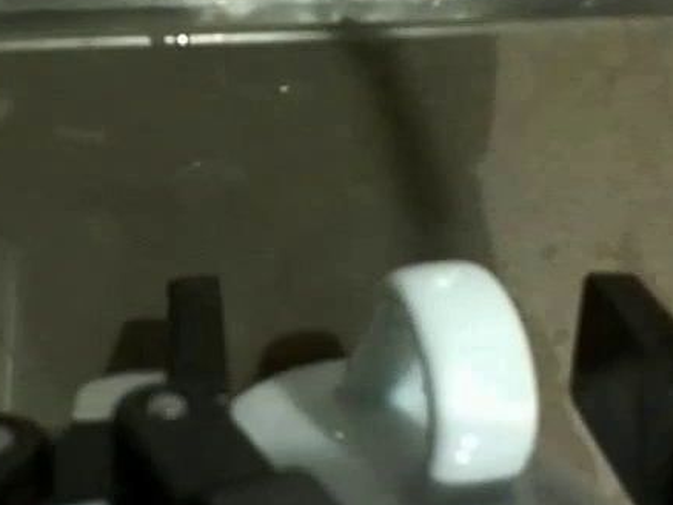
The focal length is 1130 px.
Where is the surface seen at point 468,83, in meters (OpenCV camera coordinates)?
(0.022, -0.028, 0.192)

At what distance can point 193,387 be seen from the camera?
127 mm

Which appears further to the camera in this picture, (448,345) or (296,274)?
(296,274)

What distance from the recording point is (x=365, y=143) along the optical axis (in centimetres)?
19.2

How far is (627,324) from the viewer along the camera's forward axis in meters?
0.154

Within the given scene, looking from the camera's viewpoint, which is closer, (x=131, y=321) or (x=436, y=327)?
(x=436, y=327)

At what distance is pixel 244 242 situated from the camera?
0.193 metres

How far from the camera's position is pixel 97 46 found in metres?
0.175

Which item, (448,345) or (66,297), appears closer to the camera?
(448,345)

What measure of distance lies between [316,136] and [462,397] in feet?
0.198

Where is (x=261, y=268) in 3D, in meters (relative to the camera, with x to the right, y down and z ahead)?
(-0.013, 0.003, 0.195)

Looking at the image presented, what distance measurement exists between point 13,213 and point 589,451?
12.0 cm

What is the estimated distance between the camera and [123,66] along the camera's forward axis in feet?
0.580

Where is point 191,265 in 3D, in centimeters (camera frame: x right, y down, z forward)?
(-2.5, 0.2, 19.2)

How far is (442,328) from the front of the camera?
0.494ft

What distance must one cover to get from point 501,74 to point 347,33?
0.028 meters

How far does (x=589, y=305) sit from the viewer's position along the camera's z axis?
0.553ft

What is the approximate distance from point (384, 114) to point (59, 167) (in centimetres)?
5.5

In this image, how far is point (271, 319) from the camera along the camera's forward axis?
0.199 metres

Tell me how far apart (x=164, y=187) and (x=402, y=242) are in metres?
0.044

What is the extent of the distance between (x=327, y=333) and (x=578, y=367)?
0.155 feet
